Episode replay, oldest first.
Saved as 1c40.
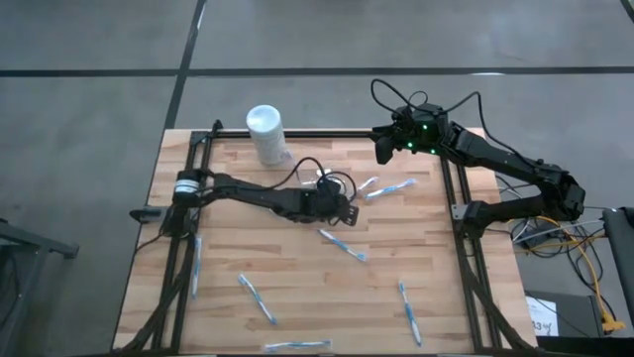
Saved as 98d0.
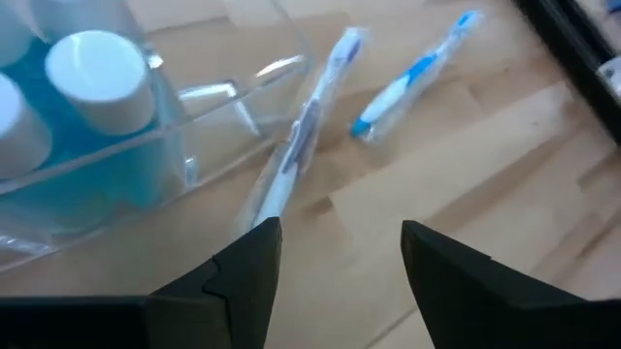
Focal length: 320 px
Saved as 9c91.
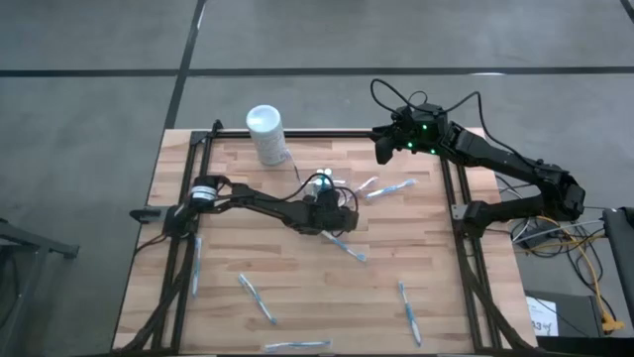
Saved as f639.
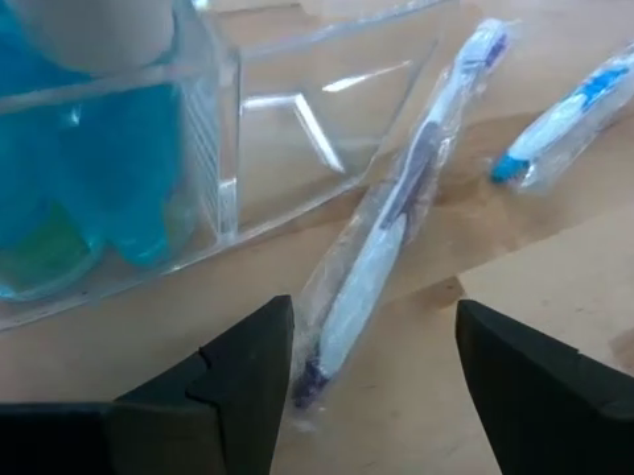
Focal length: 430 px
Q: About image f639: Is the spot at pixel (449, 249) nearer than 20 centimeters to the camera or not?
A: Yes.
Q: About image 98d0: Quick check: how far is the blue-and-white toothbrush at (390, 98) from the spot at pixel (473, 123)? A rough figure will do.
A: 8 centimeters.
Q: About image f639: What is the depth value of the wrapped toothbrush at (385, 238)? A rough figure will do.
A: 15 centimeters.
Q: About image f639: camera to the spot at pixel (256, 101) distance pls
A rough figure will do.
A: 17 centimeters.
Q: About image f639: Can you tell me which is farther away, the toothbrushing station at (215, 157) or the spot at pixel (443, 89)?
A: The spot at pixel (443, 89).
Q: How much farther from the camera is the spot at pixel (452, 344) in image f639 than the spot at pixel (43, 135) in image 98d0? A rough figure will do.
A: 6 centimeters.
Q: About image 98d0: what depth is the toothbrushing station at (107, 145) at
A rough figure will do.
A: 9 centimeters.
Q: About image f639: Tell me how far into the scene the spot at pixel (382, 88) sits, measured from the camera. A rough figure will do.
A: 18 centimeters.
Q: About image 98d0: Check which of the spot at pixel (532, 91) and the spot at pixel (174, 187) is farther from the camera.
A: The spot at pixel (532, 91).
